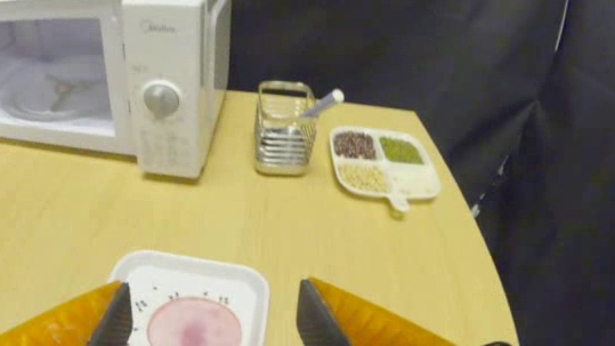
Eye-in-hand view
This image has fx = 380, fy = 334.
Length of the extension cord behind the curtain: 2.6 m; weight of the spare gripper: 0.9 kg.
How far is the pale wooden counter at (16, 240) from me, looking through this camera?
304 millimetres

Looking at this photo, what's the depth of the white box-shaped microwave oven at (107, 69)?
362 millimetres

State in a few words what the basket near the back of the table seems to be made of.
Shiny silver metal

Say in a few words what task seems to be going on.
Possibly food preparation by a robot

Ranking the surface at (411, 167) and the surface at (237, 228) by distance from the camera, which comes out farther?
the surface at (411, 167)

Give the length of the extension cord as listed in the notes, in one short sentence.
The extension cord is listed as 2.6 m long.

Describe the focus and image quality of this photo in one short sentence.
The image is soft and slightly blurry, with low fine detail.

